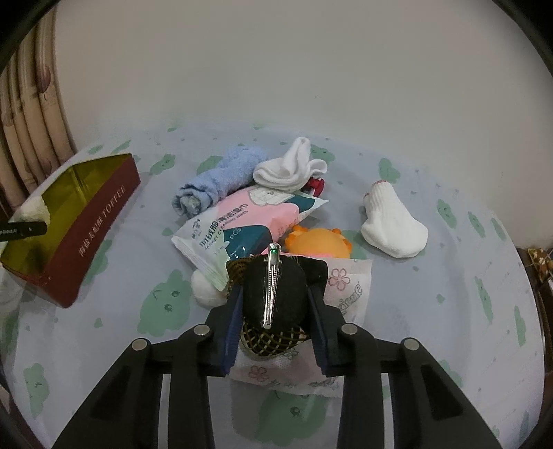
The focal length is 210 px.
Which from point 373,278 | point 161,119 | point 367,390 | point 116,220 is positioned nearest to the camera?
point 367,390

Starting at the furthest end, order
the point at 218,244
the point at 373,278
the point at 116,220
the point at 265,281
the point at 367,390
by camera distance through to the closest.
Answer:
the point at 116,220 → the point at 373,278 → the point at 218,244 → the point at 265,281 → the point at 367,390

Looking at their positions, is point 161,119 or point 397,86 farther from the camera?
point 161,119

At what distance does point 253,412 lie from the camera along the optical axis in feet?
0.312

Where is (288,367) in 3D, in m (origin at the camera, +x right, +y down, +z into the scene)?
(0.006, 0.073, 0.099)

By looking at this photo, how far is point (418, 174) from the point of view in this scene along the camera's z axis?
0.305m

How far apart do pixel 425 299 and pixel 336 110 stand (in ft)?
1.033

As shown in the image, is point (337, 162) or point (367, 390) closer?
point (367, 390)

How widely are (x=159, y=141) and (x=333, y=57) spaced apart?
35.2cm

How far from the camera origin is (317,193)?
0.215 m

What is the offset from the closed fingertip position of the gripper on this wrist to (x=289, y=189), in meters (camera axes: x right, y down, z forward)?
(0.009, -0.076, 0.058)

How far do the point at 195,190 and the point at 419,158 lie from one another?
0.387m

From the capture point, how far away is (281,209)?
0.166 metres

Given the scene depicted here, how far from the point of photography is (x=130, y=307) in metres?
0.136

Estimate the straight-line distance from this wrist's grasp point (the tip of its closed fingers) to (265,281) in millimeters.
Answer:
32

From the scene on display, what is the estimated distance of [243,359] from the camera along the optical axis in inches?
4.12

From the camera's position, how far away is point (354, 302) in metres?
0.106

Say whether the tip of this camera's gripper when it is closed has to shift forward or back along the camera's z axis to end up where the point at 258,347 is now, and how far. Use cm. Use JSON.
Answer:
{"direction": "back", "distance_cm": 3.6}

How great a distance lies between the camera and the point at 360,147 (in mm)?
340

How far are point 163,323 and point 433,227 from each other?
12.25 inches

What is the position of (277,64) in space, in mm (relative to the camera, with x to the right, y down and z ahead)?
(0, -282, 273)

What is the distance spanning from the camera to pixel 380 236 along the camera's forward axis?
0.180 meters

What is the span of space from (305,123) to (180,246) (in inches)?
11.81

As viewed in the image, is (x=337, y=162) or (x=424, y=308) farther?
(x=337, y=162)

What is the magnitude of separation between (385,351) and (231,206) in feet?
0.502

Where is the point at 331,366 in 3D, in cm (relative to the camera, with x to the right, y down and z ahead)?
(1.9, 4.5, 6.0)

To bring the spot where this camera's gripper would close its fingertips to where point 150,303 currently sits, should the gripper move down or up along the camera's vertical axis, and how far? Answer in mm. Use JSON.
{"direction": "down", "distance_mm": 20}
